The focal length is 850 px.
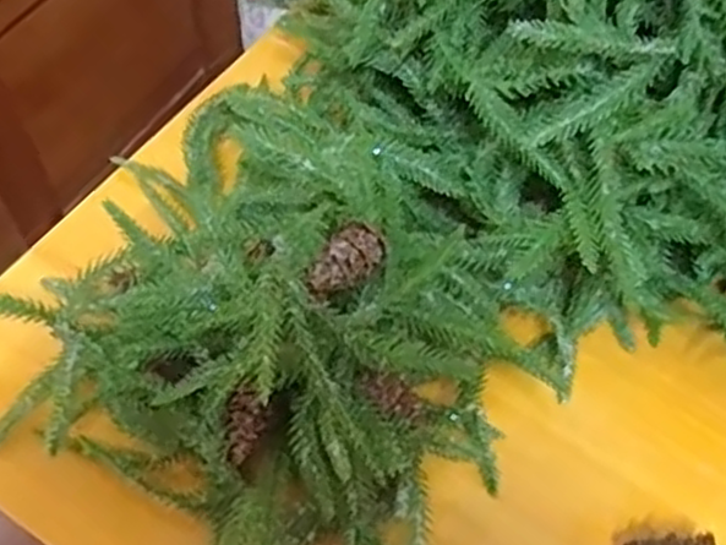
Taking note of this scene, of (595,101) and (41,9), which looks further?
(41,9)

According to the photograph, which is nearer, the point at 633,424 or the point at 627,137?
the point at 627,137

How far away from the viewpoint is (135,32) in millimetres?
884

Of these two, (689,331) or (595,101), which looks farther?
(689,331)

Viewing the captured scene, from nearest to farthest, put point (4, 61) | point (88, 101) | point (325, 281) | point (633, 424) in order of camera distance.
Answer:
point (325, 281), point (633, 424), point (4, 61), point (88, 101)

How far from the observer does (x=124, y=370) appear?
14.29 inches

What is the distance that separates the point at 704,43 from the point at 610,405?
181mm

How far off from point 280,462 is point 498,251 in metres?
0.133

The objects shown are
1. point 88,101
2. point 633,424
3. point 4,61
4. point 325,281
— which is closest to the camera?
point 325,281

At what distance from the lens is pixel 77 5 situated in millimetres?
797

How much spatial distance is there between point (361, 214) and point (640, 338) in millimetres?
178

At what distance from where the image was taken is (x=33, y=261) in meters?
0.439

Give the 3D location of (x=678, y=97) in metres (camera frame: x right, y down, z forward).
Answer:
(0.128, -0.071, 0.341)

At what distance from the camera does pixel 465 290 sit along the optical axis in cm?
36.3

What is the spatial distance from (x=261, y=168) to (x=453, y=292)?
119 mm

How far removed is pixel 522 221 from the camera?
38.0cm

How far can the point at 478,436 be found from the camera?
0.383 m

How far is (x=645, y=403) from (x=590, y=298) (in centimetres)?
6.3

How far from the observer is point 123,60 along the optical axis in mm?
892

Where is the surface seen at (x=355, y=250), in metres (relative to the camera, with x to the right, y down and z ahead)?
(-0.003, -0.009, 0.332)

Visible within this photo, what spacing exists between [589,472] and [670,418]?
0.160ft

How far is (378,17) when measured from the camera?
0.395 meters

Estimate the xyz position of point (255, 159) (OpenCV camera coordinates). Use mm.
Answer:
(-52, -55, 416)
